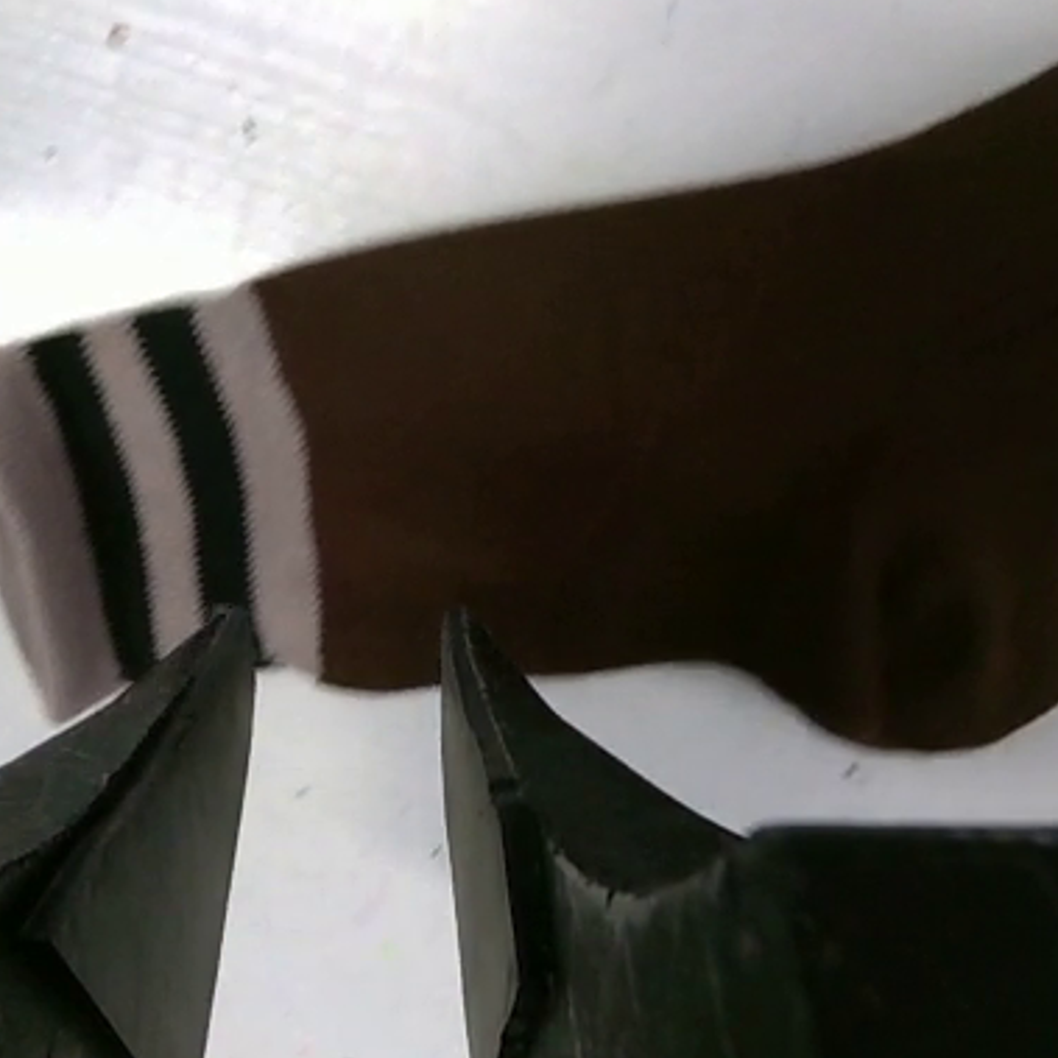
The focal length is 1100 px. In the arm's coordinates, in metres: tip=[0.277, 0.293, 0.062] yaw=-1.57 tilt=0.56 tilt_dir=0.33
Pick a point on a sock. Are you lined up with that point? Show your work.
Sock: pixel (852, 428)
Where the gripper would land: (407, 528)
Offset right in the picture ≈ 0.071 m
Offset up in the picture ≈ 0.022 m
Picture right, in the arm's axes = (cos(yaw), sin(yaw)) = (cos(-1.57), sin(-1.57)) = (0.001, -1.000)
Picture up, in the arm's axes = (-sin(yaw), cos(yaw)) = (1.000, 0.001)
Move = offset right × picture right + offset up × picture up = 0.071 × (0.001, -1.000) + 0.022 × (1.000, 0.001) = (0.022, -0.071) m
Target = tip + move = (0.277, 0.293) + (0.022, -0.071) = (0.299, 0.222) m
Distance to move = √(0.022² + (-0.071)²) = 0.074 m
Lined up (within 0.02 m)? 0.074 ≥ 0.02, so no
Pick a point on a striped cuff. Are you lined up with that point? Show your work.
Striped cuff: pixel (127, 450)
Where the gripper would land: (407, 528)
Offset right in the picture ≈ -0.052 m
Offset up in the picture ≈ 0.011 m
Picture right, in the arm's axes = (cos(yaw), sin(yaw)) = (cos(-1.57), sin(-1.57)) = (0.001, -1.000)
Picture up, in the arm's axes = (-sin(yaw), cos(yaw)) = (1.000, 0.001)
Move = offset right × picture right + offset up × picture up = -0.052 × (0.001, -1.000) + 0.011 × (1.000, 0.001) = (0.011, 0.052) m
Target = tip + move = (0.277, 0.293) + (0.011, 0.052) = (0.288, 0.345) m
Distance to move = √(0.011² + 0.052²) = 0.053 m
Lined up (within 0.02 m)? 0.053 ≥ 0.02, so no
